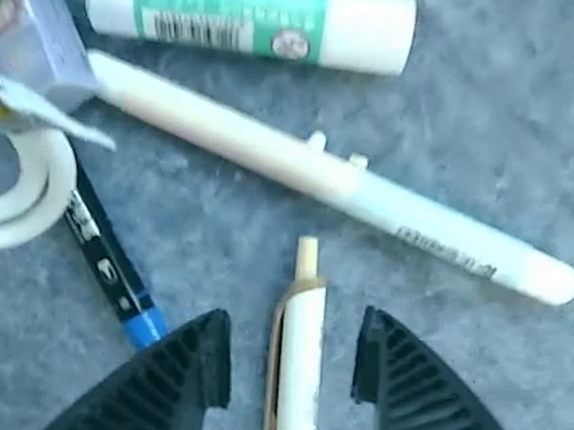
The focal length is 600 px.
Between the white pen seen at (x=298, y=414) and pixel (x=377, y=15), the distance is 10.4 centimeters.
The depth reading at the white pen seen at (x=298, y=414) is 15.9 centimeters.
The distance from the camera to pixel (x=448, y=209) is 15.9 centimeters.
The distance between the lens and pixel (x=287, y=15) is 14.9 centimeters.
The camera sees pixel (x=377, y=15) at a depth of 15.0 centimeters.
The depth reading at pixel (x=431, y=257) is 16.7 centimeters.
